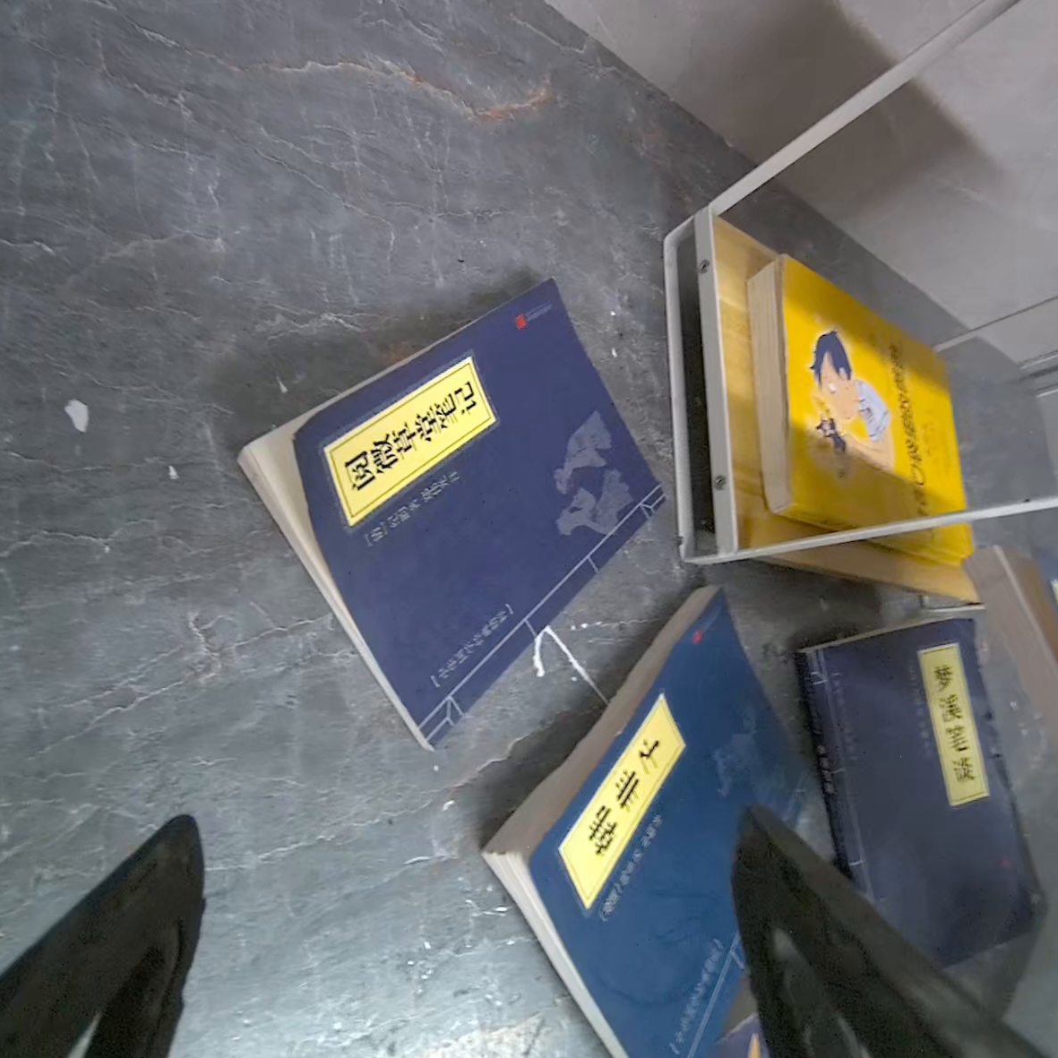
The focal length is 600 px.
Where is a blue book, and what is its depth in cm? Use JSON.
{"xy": [457, 490], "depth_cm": 26.0}
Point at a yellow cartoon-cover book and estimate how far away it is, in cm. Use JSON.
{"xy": [857, 419], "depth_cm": 37.6}
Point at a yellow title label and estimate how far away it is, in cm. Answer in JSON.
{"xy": [439, 416], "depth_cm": 25.7}
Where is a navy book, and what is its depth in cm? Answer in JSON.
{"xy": [905, 736], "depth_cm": 37.8}
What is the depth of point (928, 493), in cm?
41.0
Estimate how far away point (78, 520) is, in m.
0.199
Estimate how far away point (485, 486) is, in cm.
27.0
